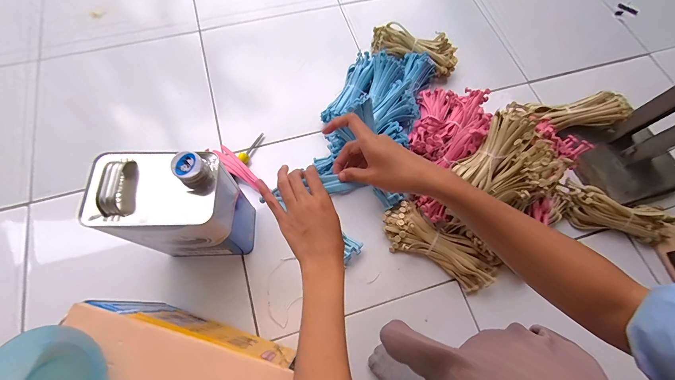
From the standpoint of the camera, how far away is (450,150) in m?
0.578

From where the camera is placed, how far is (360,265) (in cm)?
60.1

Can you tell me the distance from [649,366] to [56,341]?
0.531 metres

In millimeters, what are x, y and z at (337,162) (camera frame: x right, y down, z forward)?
(0, -34, 383)

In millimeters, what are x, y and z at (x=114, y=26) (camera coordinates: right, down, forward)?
(-578, -425, 789)

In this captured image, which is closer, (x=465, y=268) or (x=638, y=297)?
(x=638, y=297)

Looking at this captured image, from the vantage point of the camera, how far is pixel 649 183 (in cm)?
63.8

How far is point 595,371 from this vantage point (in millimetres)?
216

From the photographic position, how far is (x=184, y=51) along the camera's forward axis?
834mm

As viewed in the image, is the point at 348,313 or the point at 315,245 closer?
the point at 315,245

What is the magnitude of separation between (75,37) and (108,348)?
2.700 ft

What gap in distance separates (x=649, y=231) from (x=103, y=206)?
94.1cm

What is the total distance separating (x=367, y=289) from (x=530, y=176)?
346mm

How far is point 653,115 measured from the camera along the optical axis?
604 mm

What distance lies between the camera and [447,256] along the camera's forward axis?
0.585 metres

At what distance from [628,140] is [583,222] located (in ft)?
0.801

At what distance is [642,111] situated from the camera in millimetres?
606

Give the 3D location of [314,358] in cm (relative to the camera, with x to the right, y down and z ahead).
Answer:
(-1.9, 14.0, 25.4)

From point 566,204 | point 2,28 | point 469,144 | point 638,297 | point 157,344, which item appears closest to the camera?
point 638,297

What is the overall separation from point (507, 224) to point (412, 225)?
292mm

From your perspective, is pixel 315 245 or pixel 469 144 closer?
pixel 315 245

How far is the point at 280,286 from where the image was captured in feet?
1.940

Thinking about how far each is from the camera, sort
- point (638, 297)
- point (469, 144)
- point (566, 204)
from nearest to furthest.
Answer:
1. point (638, 297)
2. point (469, 144)
3. point (566, 204)
